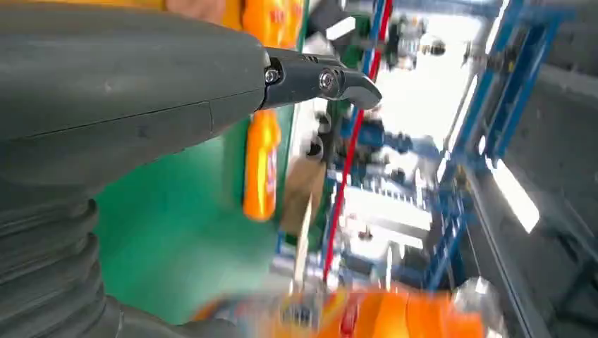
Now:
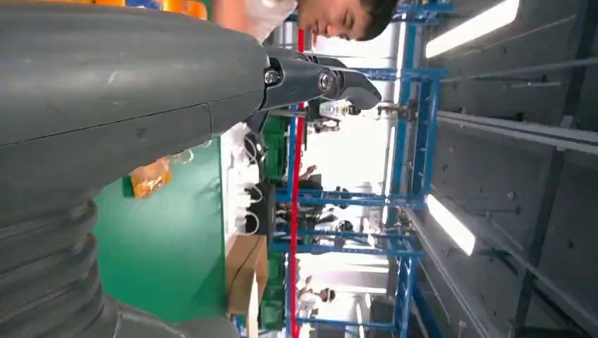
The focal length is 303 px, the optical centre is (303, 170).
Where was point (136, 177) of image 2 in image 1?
hidden
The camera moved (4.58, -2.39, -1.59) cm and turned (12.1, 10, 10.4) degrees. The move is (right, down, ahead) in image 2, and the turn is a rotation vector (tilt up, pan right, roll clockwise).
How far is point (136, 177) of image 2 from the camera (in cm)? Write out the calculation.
Same point in image 1: hidden, so can't triangulate
Depth ≈ 50.1 cm
